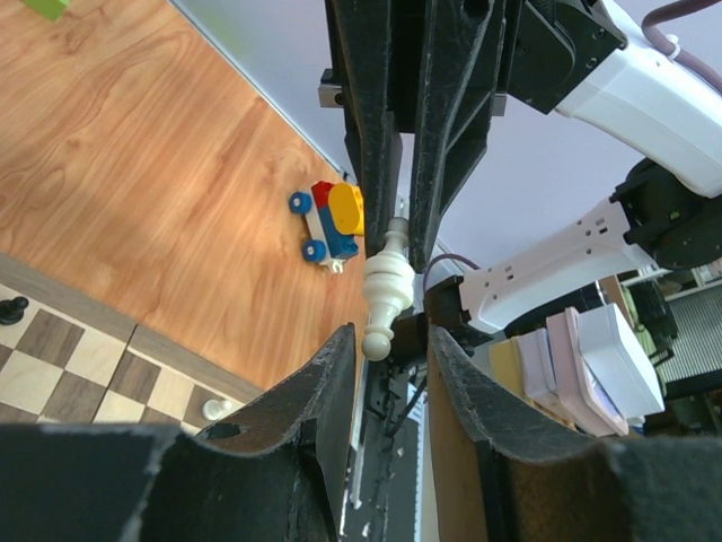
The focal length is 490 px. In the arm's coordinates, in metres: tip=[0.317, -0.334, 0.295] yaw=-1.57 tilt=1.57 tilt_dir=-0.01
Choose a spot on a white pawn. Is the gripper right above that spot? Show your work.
White pawn: at (388, 271)
Spot straight below the gripper: (40, 491)
Gap right in the image: about -0.012 m, after correcting for the viewing angle (in raw pixels, the point is right of the landing spot)
Gap up in the image: about 0.012 m
Image right, in the arm's axes = (cos(yaw), sin(yaw)) = (cos(-1.57), sin(-1.57)) = (0.001, -1.000)
Image up, in the arm's axes = (-sin(yaw), cos(yaw)) = (1.000, 0.001)
Move = gap right * image right + gap up * image up = -0.012 * (0.001, -1.000) + 0.012 * (1.000, 0.001) = (0.012, 0.012) m
Target = tip + move = (0.317, -0.334) + (0.012, 0.012) = (0.329, -0.322) m
Length of the move = sqrt(0.012^2 + 0.012^2) = 0.017 m
Lined up (within 0.02 m)? 0.017 < 0.02, so yes
